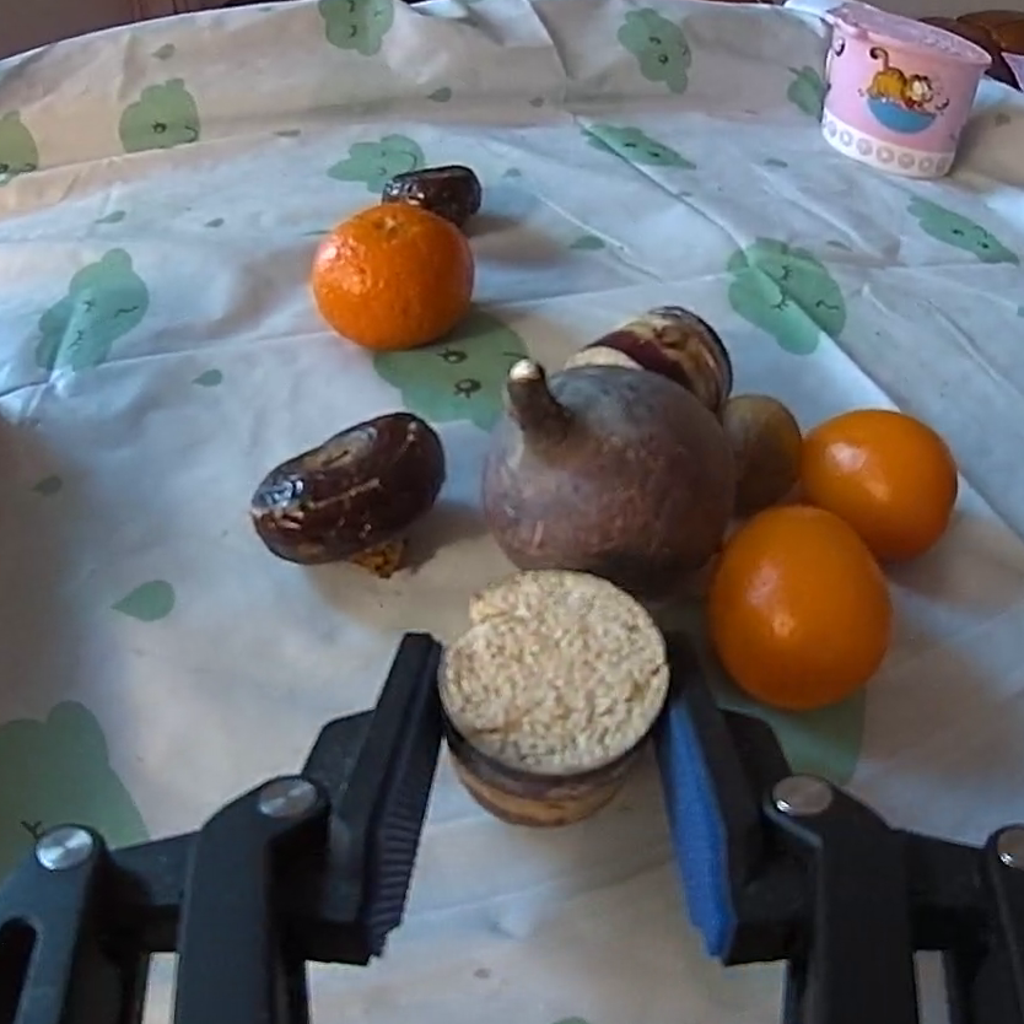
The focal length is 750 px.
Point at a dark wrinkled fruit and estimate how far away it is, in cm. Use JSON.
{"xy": [349, 489], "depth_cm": 13.7}
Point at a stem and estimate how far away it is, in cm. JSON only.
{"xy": [532, 399], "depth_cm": 12.2}
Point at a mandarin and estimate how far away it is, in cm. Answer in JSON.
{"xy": [392, 274], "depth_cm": 19.5}
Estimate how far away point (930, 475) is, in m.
0.15
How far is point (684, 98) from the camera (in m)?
0.40
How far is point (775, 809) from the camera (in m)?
0.07
